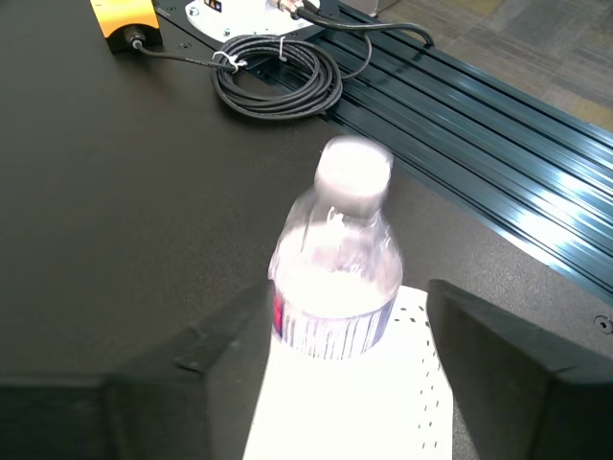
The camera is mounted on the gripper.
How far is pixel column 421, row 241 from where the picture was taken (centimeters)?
36.6 centimeters.

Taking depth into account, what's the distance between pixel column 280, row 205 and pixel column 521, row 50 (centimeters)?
216.2 centimeters.

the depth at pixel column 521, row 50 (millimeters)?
1969 millimeters.

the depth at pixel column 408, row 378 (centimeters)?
29.3 centimeters.

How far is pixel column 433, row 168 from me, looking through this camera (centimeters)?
42.9 centimeters.

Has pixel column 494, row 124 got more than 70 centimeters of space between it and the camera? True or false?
False.

